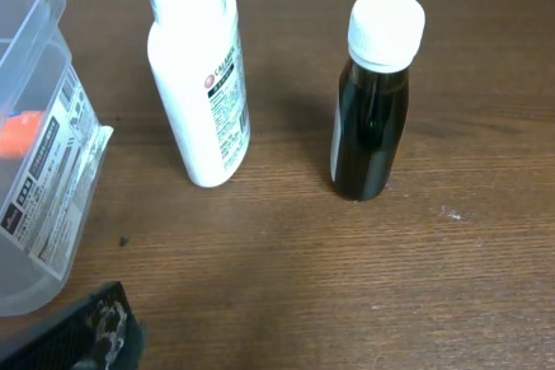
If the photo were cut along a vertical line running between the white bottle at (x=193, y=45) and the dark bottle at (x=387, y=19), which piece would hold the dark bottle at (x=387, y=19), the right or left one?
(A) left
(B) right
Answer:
(B) right
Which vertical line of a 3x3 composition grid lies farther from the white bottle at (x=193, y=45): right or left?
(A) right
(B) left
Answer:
(A) right
